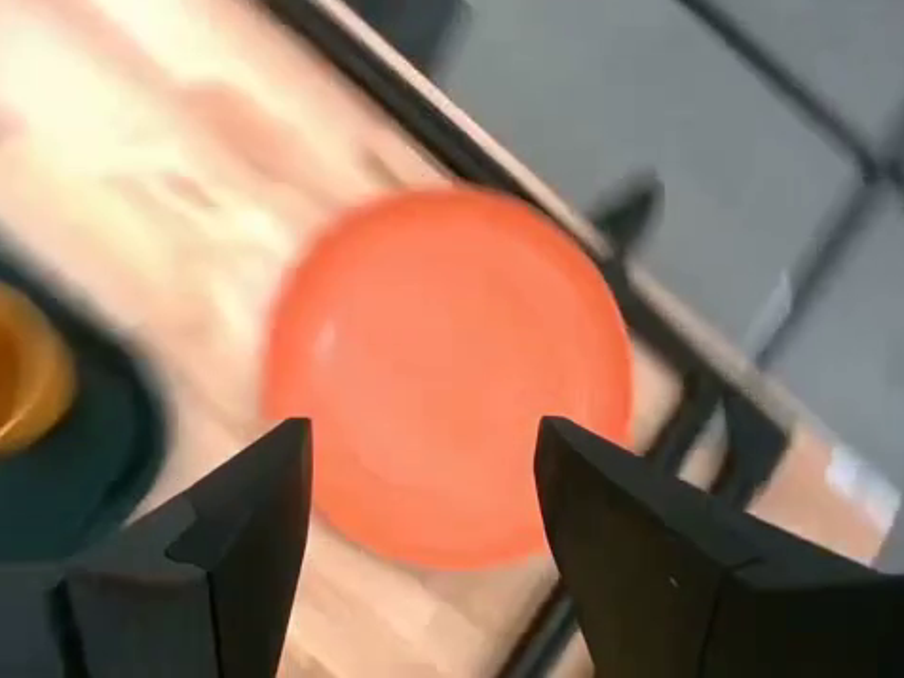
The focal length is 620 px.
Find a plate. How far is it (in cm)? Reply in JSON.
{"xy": [416, 477], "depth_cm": 41.7}
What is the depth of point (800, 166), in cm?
177.8
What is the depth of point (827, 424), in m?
1.616
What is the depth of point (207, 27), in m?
0.461
